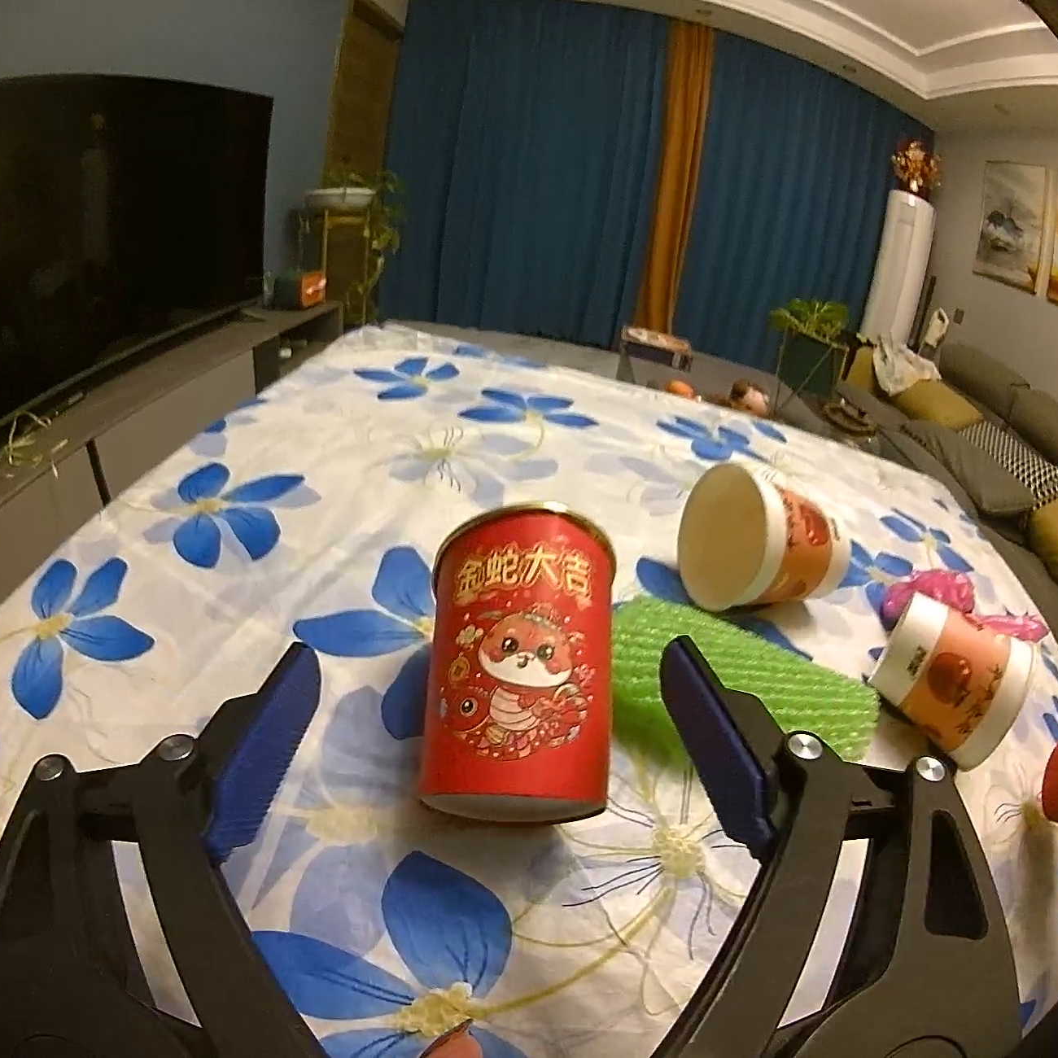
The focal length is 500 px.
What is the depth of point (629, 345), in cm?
155.1
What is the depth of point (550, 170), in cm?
251.8
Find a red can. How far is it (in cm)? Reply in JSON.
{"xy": [517, 721], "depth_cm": 11.5}
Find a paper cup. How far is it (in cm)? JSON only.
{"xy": [751, 541], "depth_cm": 20.3}
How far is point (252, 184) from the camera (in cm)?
131.8
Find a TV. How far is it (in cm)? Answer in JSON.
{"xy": [146, 237], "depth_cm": 99.1}
